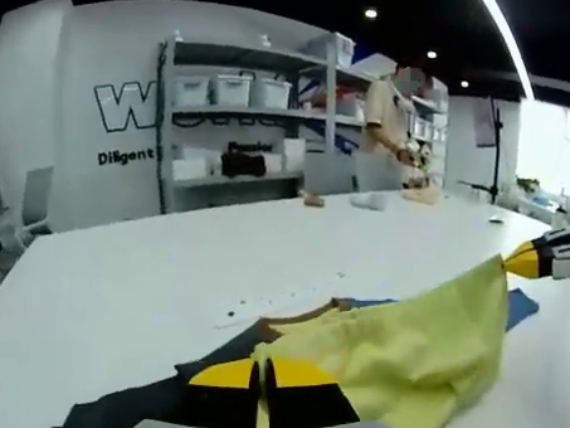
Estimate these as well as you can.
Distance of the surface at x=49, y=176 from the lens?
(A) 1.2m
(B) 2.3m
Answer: A
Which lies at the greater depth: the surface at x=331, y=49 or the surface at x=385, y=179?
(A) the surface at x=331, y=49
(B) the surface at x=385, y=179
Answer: A
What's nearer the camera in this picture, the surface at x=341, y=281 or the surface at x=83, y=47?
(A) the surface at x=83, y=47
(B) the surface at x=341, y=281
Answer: B
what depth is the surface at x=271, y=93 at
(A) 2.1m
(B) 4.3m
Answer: A
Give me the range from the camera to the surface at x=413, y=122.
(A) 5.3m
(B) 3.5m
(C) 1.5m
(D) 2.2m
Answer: B
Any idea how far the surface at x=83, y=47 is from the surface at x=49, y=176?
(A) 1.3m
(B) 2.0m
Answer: A
